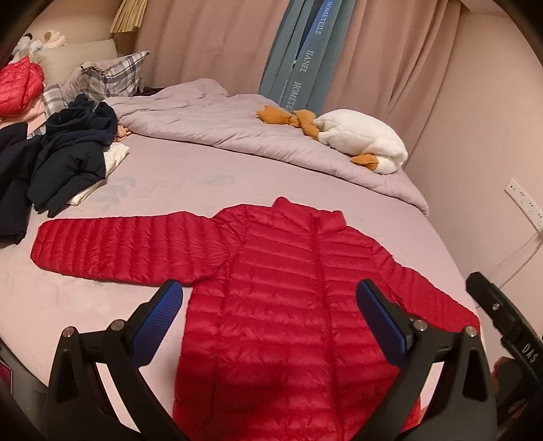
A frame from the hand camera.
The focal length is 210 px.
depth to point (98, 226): 30.5 centimetres
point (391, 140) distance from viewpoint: 77.6 centimetres
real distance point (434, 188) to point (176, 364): 163.7 centimetres
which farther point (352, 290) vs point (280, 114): point (280, 114)
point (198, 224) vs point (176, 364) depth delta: 17.4 centimetres
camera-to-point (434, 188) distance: 113.8 centimetres
